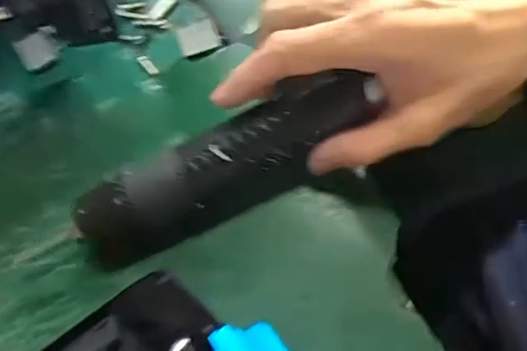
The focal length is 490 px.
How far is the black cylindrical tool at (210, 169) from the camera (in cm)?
25.1
